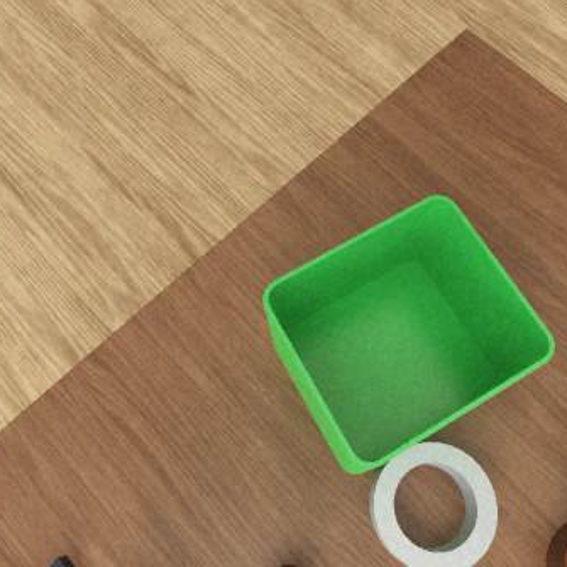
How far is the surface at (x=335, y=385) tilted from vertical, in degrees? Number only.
90

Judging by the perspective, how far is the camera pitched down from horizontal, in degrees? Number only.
72

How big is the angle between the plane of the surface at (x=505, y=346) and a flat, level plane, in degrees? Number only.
90

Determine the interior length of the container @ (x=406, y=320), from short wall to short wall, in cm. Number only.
18.4

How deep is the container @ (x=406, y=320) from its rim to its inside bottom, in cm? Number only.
16.0

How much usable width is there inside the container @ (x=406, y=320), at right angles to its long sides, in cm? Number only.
16.2

